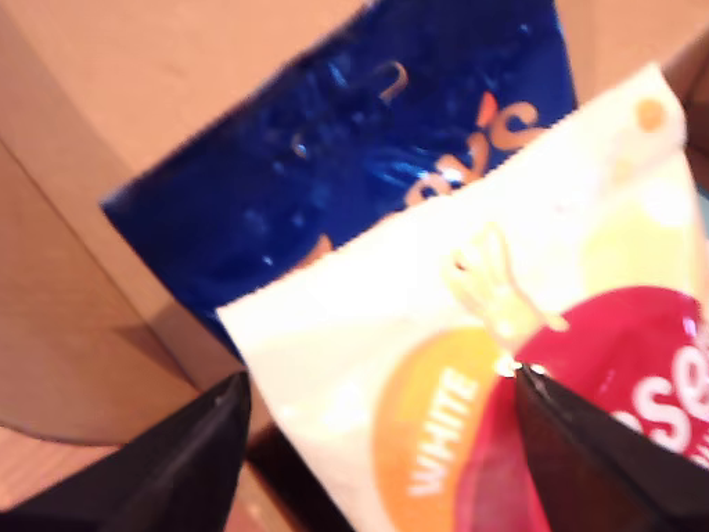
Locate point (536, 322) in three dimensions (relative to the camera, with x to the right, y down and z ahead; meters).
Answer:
(0.041, 0.013, 0.140)

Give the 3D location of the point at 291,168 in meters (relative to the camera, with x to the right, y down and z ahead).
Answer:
(-0.013, -0.019, 0.124)

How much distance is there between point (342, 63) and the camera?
0.125 metres

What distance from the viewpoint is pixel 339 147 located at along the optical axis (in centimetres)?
12.9

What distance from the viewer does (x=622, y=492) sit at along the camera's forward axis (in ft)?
0.287

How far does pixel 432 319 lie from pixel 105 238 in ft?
0.301

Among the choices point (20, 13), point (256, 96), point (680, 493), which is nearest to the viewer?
point (680, 493)

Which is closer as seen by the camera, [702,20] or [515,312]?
[515,312]

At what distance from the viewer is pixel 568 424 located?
104 mm

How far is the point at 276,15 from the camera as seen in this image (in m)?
0.200

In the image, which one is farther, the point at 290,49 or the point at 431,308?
the point at 290,49

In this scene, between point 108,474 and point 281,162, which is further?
point 281,162

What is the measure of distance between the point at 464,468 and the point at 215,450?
5.1 cm

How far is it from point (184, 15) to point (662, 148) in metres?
0.150

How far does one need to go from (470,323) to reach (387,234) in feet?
0.087

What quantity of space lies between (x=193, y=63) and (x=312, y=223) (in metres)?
0.095

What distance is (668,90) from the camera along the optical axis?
0.154 meters

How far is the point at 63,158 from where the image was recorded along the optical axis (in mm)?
182

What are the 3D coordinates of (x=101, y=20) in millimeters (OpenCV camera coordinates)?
(-83, -81, 207)

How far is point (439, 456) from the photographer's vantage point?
129mm

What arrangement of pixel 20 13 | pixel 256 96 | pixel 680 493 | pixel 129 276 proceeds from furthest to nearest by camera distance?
pixel 20 13 → pixel 129 276 → pixel 256 96 → pixel 680 493

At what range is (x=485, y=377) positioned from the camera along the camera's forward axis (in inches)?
5.24
